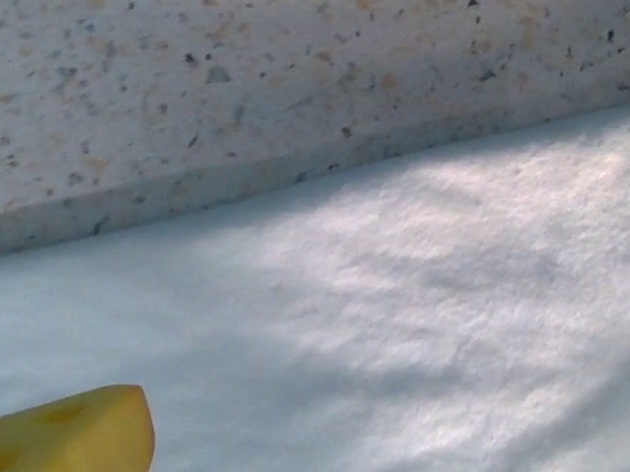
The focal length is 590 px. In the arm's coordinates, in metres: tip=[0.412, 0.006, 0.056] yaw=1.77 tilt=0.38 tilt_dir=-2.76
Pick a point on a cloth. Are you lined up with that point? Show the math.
Cloth: at (406, 352)
Going straight down, the gripper lands at: (408, 330)
Gap right in the picture ≈ 0.000 m
Gap up in the picture ≈ -0.005 m
Picture right, in the arm's axes = (cos(yaw), sin(yaw)) = (cos(1.77), sin(1.77)) = (-0.198, 0.980)
Picture up, in the arm's axes = (-sin(yaw), cos(yaw)) = (-0.980, -0.198)
Move = gap right · picture right + gap up · picture up = 0.000 · (-0.198, 0.980) + (-0.005) · (-0.980, -0.198) = (0.005, 0.001) m
Goal = tip + move = (0.412, 0.006) + (0.005, 0.001) = (0.417, 0.007) m
Distance to move = √(0.005² + 0.001²) = 0.005 m
Lined up (within 0.02 m)? 0.005 < 0.02, so yes
